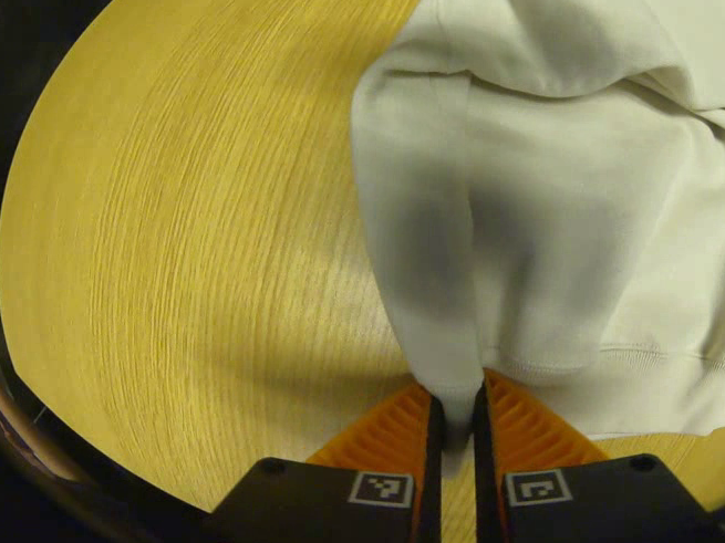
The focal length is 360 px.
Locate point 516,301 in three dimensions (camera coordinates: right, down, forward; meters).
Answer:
(0.070, 0.017, 0.152)

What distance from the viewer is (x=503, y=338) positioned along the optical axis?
15.8 cm

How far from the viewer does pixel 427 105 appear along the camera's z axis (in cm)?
15.0

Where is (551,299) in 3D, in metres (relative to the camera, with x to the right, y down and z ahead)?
(0.085, 0.016, 0.145)

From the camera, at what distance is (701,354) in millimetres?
134

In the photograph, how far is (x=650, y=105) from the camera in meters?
0.123

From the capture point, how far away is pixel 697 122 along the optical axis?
4.55 inches

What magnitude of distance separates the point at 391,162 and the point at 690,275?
0.582 feet

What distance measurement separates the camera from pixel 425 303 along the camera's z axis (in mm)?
161

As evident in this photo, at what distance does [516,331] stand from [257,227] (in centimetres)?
14.5

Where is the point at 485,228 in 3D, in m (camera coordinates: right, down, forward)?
(0.056, -0.022, 0.154)

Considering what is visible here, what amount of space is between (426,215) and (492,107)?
0.222 ft

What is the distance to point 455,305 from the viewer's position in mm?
158

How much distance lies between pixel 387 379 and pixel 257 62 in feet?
0.729

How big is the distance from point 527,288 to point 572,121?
0.096 m

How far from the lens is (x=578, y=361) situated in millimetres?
144

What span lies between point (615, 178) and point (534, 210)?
0.151 ft

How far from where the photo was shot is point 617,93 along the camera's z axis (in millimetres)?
128
